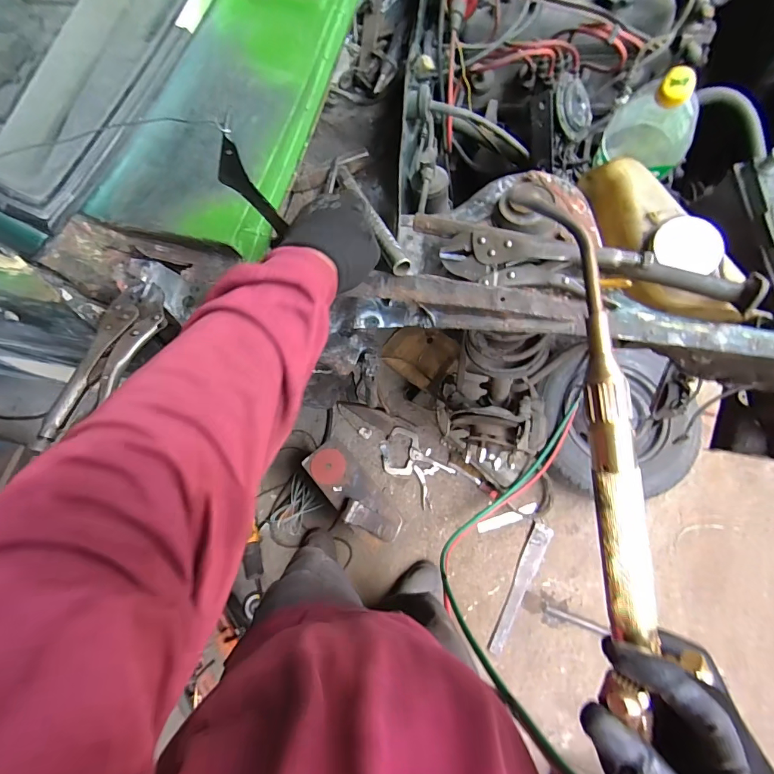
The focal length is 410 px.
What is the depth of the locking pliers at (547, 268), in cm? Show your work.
Opposite edges: (440, 248), (627, 289)
Actual size parallel to the image plane: about 21.2 cm
Size in pixels = sqrt((627 - 440)^2 + (289 - 248)^2) = 191 px
Depth = focal length * actual size / size in pixels = 410 * 21.2 / 191 = 45.5 cm
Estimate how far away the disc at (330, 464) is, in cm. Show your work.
Opposite edges: (308, 467), (346, 467)
Actual size parallel to the image plane: about 10.9 cm
Size in pixels = 346 - 308 = 38 px
Depth = focal length * actual size / size in pixels = 410 * 10.9 / 38 = 117.6 cm
